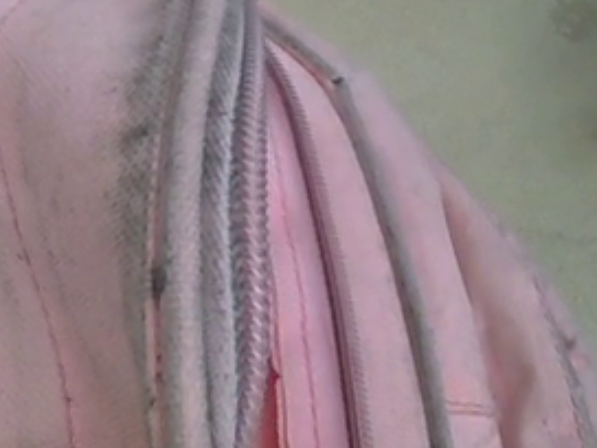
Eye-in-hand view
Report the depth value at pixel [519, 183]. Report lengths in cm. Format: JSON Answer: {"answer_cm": 36.2}
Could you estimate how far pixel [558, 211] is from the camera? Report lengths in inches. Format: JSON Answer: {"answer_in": 14.1}
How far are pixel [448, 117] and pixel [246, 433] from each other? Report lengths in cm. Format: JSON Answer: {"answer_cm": 29.9}
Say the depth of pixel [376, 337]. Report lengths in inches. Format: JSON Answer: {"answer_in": 7.5}
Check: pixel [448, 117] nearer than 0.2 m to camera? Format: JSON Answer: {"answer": false}
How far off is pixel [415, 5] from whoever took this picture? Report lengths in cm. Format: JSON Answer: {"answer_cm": 40.2}
